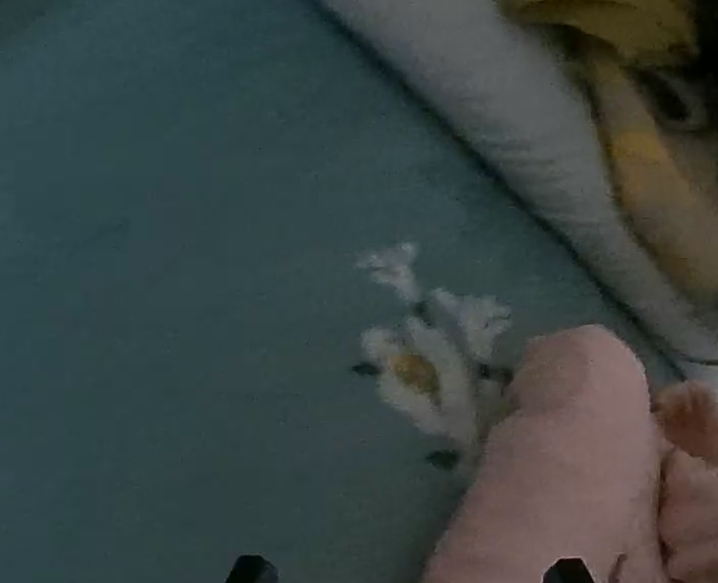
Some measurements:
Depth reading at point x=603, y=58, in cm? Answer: About 34.6cm
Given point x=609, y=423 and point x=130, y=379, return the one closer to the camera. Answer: Point x=130, y=379
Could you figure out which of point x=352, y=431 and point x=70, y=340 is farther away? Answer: Point x=352, y=431
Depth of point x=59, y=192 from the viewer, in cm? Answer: About 20.6cm
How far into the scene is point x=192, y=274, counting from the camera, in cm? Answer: About 22.6cm
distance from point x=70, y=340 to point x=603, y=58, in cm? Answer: About 32.7cm
